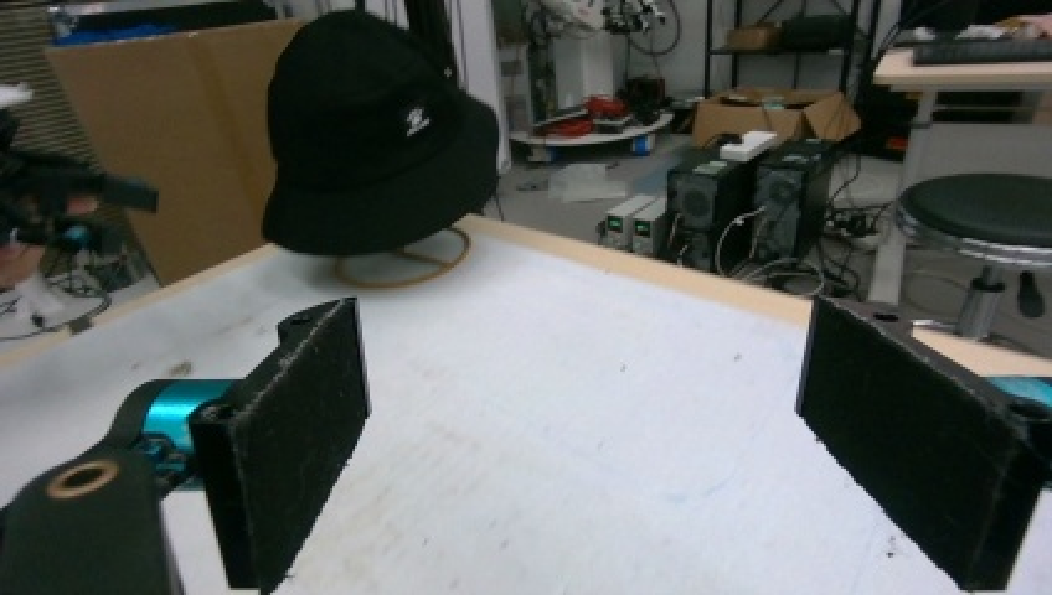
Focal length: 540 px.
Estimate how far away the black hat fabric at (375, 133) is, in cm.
52.1
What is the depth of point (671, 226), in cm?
168.9
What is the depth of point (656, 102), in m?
3.163
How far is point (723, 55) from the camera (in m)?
3.078
